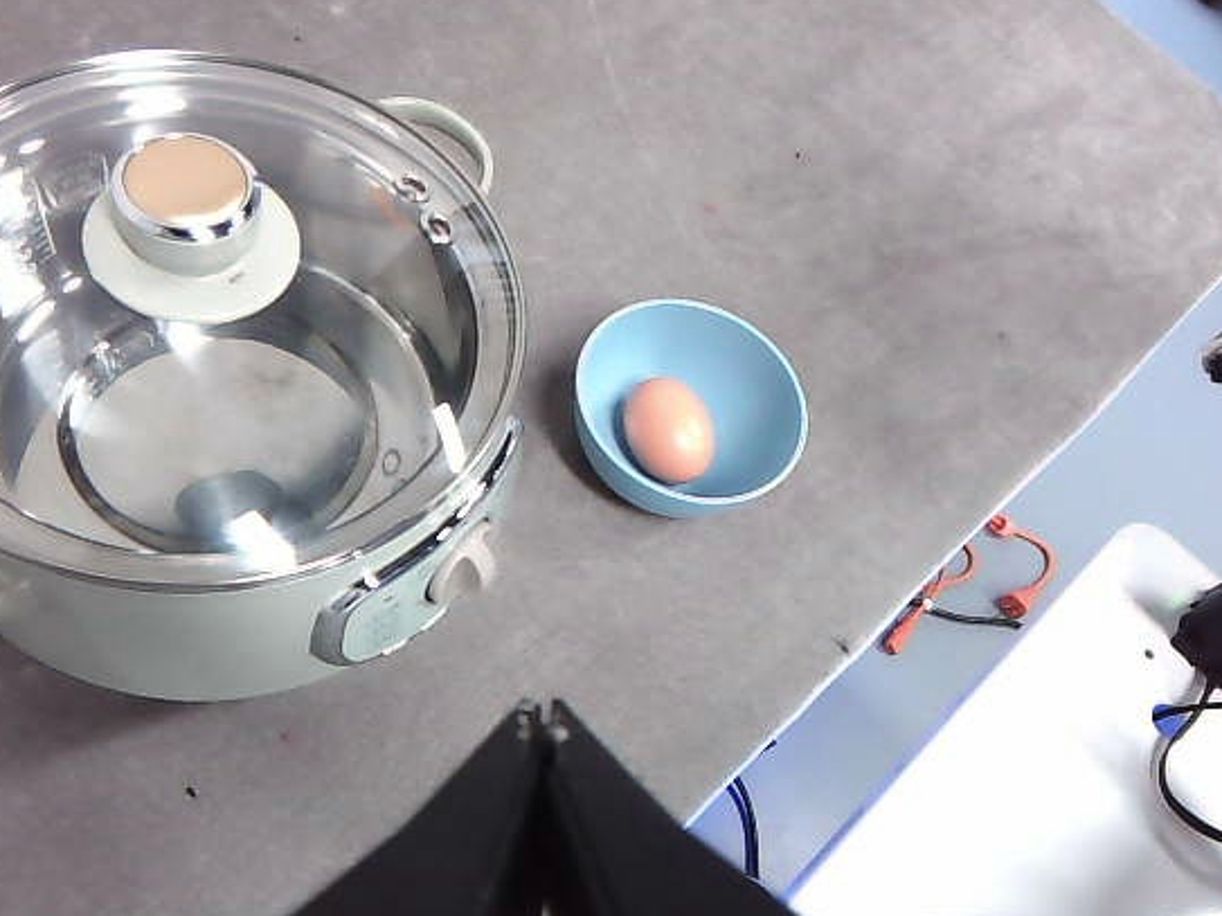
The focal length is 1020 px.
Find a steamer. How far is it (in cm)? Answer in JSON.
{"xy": [145, 620], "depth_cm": 34.2}
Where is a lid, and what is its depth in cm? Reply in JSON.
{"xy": [176, 302], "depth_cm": 33.5}
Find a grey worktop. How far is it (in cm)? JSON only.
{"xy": [885, 257], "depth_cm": 64.1}
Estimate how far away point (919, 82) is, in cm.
72.1
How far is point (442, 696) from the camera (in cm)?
46.7
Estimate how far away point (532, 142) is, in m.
0.627
